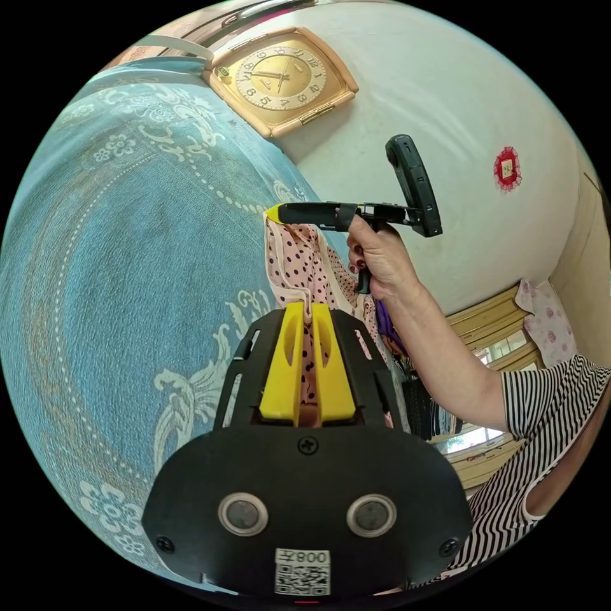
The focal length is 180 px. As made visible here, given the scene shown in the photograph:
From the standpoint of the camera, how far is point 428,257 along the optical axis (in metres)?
1.00

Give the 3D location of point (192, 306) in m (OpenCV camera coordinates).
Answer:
(-0.088, -0.003, 0.121)

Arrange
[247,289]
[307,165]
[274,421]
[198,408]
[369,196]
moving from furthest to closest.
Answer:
[369,196] > [307,165] > [247,289] > [198,408] > [274,421]

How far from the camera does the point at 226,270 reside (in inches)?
6.44

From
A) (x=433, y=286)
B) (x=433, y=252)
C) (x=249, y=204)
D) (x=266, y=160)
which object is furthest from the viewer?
(x=433, y=286)

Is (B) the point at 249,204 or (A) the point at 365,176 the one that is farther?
(A) the point at 365,176

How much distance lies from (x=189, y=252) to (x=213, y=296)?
4.4 centimetres

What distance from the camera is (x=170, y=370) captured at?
0.09m

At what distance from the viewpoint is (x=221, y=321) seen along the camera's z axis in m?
0.14

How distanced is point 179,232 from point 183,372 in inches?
4.59

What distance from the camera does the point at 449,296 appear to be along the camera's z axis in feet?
4.55

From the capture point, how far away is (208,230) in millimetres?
156

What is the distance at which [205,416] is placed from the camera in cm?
9.7

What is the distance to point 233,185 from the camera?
210 millimetres

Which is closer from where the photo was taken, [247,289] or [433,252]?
[247,289]

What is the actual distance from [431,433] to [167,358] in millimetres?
1367

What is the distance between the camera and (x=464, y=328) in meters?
1.48

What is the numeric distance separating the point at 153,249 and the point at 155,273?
2.0 cm

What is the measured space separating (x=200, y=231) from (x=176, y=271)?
56 millimetres

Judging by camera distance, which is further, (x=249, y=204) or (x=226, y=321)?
(x=249, y=204)

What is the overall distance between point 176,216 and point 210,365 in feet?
0.45

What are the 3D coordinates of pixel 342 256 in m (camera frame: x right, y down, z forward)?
(0.129, -0.197, 0.629)

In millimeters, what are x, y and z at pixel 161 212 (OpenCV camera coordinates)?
(-127, -85, 109)
